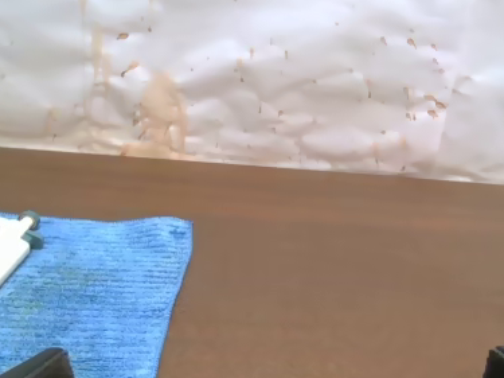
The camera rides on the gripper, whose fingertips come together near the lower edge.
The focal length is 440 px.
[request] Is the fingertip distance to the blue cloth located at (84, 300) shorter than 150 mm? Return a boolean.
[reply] false
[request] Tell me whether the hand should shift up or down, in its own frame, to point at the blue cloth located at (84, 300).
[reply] down
